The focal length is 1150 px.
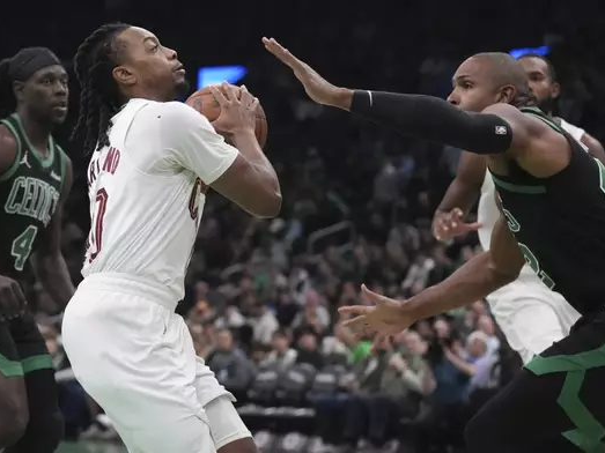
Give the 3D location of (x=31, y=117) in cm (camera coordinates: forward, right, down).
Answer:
(525, -124, -50)

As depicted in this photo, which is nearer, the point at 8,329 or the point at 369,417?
the point at 8,329

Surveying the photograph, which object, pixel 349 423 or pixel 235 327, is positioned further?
pixel 235 327

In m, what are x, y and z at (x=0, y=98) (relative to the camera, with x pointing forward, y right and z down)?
(5.46, -1.43, -0.61)

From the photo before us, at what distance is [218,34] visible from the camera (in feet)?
63.7

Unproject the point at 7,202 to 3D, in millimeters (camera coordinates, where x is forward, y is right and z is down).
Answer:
(5074, -1300, -105)

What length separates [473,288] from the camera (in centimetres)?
446

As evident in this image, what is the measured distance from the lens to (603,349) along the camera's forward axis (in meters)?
3.69

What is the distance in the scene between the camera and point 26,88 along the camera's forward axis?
17.5 feet

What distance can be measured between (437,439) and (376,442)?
81cm

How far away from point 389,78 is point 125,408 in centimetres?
1451

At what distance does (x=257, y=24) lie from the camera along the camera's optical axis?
63.4 ft

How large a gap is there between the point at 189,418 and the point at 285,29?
1614 cm

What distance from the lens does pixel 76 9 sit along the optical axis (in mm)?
19990

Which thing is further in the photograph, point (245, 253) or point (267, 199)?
point (245, 253)

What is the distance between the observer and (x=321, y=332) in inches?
474

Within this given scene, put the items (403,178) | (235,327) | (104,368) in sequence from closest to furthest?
1. (104,368)
2. (235,327)
3. (403,178)

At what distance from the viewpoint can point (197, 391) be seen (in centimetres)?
363

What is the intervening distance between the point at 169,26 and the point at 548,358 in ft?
54.6

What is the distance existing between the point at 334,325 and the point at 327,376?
1.70 m

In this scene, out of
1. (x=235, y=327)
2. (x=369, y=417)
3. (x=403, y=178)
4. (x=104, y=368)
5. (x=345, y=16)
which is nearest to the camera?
(x=104, y=368)

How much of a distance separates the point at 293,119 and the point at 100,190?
1485 centimetres

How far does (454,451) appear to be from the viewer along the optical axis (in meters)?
9.02
